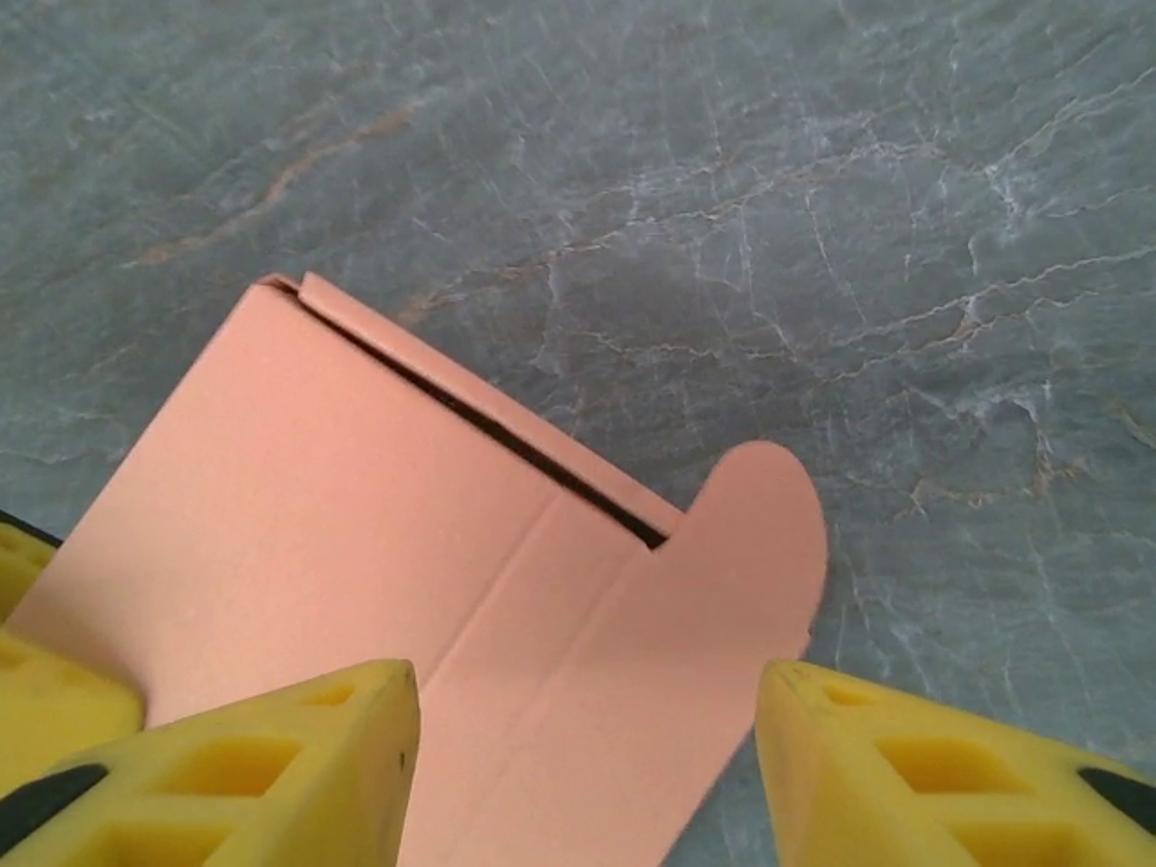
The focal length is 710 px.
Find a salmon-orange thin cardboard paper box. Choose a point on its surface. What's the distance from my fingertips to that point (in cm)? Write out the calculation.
Where the fingertips would meet: pixel (588, 693), depth ~ 9.3 cm
Salmon-orange thin cardboard paper box: pixel (335, 501), depth ~ 14.8 cm
Forward = object depth - fingertip depth = 14.8 - 9.3 = 5.5 cm
Right of the fingertips ~ -5.3 cm
Down from the fingertips ~ -2.0 cm
Straight-line distance = sqrt(forward**2 + right**2 + down**2) = sqrt(5.5**2 + (-5.3)**2 + (-2.0)**2) = 7.9 cm
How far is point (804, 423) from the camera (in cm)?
21.3
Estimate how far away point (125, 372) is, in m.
0.33
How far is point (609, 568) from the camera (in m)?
0.15
